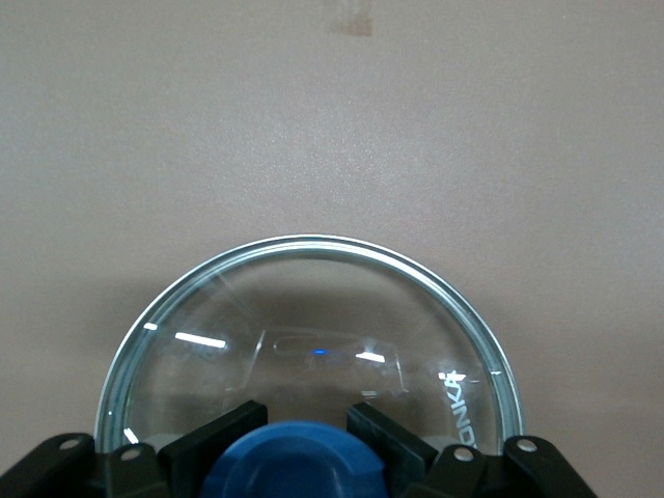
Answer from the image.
The camera is separated from the point at (391, 218) by 18 cm.
The z-distance from the camera to the point at (253, 110) is 18 cm.
A straight line from the point at (433, 427) to the point at (391, 218) would be 10 cm long.
